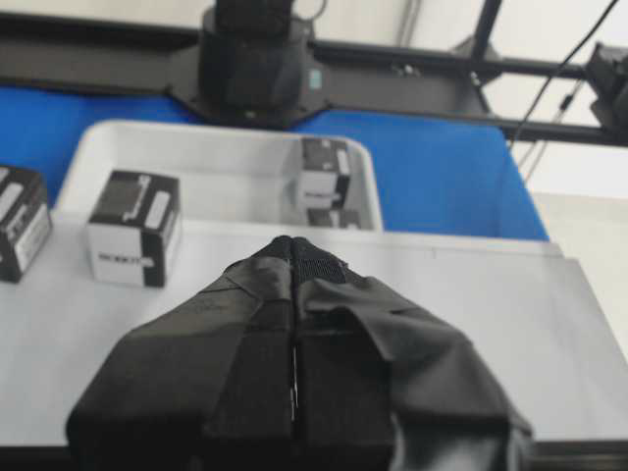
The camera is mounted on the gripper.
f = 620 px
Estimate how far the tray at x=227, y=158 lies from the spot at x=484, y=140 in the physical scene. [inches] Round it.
about 12 in
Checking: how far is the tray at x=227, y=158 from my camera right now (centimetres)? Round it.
about 65 cm
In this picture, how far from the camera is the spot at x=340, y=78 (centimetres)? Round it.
about 83 cm
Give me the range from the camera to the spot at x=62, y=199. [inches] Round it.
about 21 in
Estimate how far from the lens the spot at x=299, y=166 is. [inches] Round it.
about 24 in
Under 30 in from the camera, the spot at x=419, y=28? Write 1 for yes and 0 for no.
0
